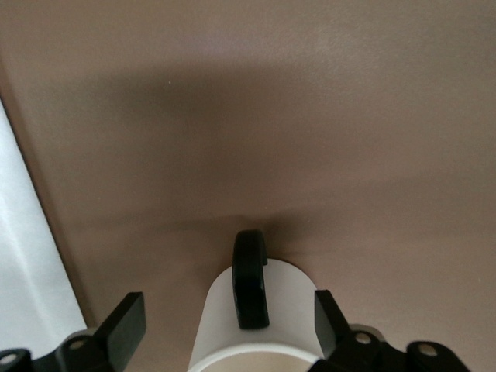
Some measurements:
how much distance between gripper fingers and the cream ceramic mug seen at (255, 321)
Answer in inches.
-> 0.8 in
